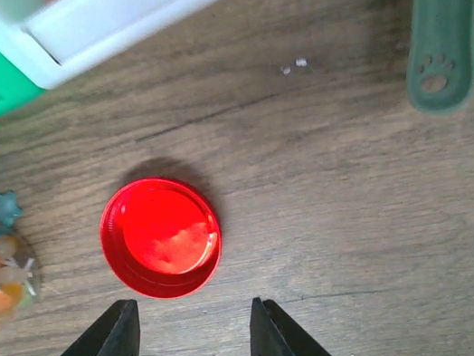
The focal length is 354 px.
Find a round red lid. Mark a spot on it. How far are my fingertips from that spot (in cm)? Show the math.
Where the fingertips would meet: pixel (193, 321), depth ~ 9.5 cm
Round red lid: pixel (161, 237), depth ~ 19.4 cm
Ahead = object depth - fingertip depth = 19.4 - 9.5 = 9.9 cm
Right of the fingertips ~ -1.6 cm
Down from the fingertips ~ -1.0 cm
Straight-line distance = sqrt(ahead**2 + right**2 + down**2) = sqrt(9.9**2 + (-1.6)**2 + (-1.0)**2) = 10.1 cm
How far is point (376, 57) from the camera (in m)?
0.155
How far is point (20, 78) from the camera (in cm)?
15.3
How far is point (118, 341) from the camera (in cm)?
7.5
